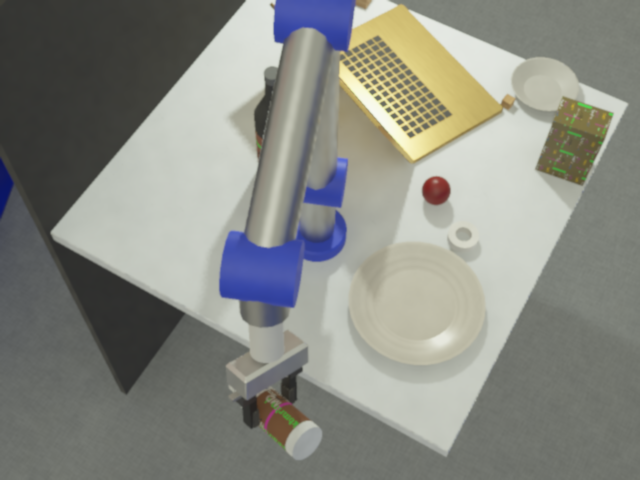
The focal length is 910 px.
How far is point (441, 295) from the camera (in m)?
1.683
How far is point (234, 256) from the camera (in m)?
1.114
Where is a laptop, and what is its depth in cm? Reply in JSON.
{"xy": [412, 85], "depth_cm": 191.8}
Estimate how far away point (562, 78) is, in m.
1.935
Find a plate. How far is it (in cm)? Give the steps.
Location: (417, 303)
Edge pixels: (349, 303), (484, 303)
Apparent span = 484 − 349 = 135 px
Physical span ≈ 24.8 cm
Depth = focal length × physical span / apparent span = 910 × 24.8 / 135 = 167.2 cm
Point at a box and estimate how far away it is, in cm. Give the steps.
Location: (574, 140)
Edge pixels: (549, 132), (599, 150)
Apparent span = √((599 − 549)² + (150 − 132)²) = 53 px
Physical span ≈ 9.8 cm
Depth = focal length × physical span / apparent span = 910 × 9.8 / 53 = 168.3 cm
